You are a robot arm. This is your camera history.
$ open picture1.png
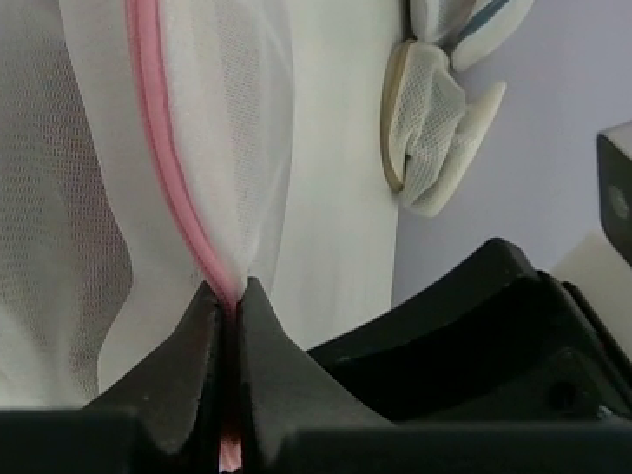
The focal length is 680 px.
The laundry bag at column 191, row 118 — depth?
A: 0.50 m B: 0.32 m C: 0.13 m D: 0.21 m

C

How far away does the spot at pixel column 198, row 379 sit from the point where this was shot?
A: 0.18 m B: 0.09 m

B

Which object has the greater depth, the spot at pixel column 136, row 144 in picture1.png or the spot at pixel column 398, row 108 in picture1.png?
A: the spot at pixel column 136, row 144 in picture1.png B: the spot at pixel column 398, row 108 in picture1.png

B

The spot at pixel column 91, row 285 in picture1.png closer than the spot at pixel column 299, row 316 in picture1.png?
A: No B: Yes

B

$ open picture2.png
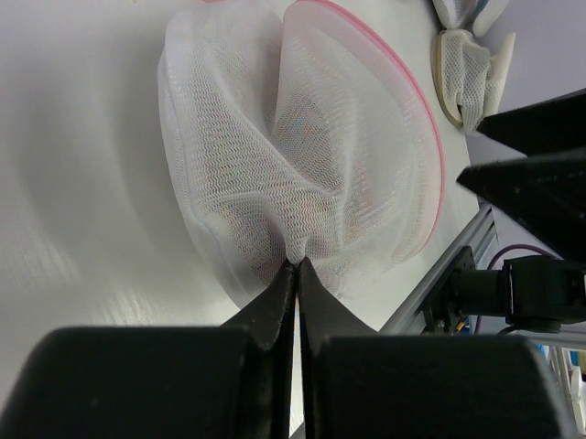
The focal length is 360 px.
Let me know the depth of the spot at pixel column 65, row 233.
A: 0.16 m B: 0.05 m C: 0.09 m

A

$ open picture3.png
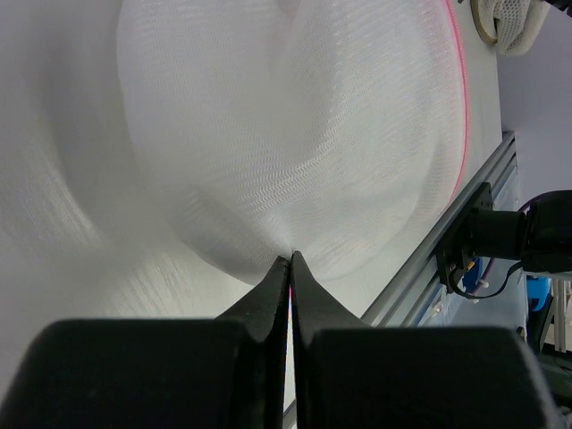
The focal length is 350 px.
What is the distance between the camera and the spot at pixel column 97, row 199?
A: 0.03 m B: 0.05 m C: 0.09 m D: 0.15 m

D

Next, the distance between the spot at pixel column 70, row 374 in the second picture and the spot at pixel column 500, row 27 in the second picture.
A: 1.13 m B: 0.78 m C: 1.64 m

B

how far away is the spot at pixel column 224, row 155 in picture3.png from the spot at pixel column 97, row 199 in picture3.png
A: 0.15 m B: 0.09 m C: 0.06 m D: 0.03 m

C

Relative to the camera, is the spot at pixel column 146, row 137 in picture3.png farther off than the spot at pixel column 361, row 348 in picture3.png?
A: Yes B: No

A

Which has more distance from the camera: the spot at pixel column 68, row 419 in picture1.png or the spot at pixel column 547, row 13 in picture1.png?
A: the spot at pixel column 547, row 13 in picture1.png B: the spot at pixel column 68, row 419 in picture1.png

A

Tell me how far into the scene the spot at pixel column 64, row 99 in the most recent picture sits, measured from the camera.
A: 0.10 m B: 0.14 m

B

